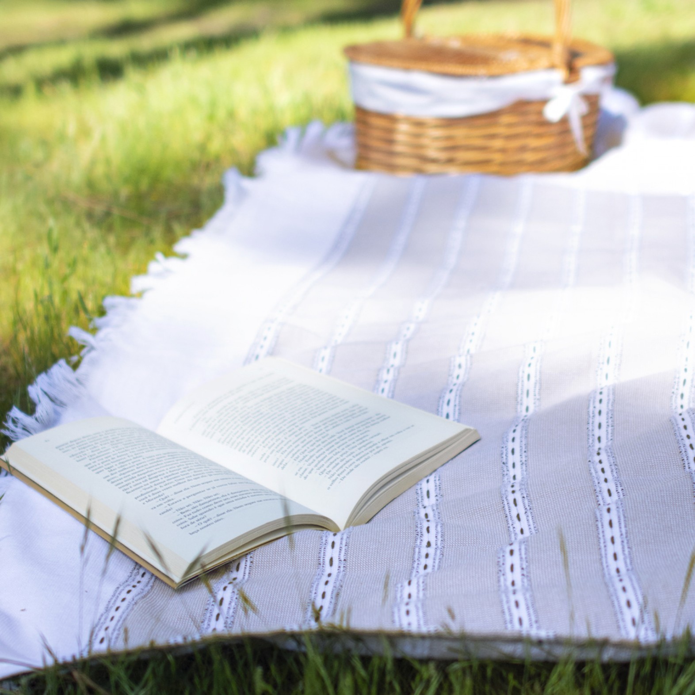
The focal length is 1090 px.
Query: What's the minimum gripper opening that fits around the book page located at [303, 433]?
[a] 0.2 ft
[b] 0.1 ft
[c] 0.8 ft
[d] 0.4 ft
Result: d
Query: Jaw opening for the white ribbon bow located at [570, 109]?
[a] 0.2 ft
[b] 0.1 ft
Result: a
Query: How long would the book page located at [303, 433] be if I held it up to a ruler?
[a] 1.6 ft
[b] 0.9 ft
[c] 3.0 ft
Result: b
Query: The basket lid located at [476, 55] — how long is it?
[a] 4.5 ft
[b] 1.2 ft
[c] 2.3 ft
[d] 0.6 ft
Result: b
